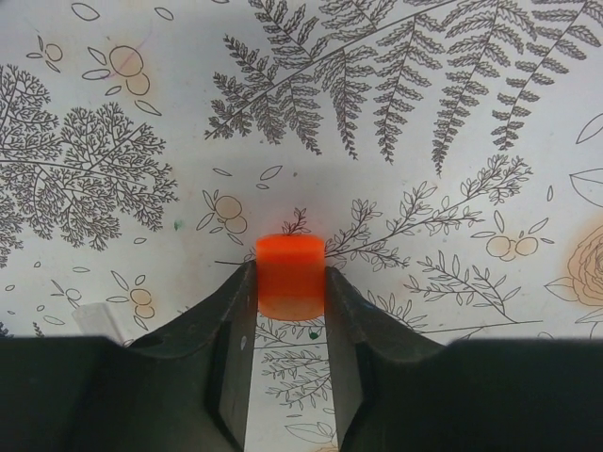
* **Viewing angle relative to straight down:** 25 degrees
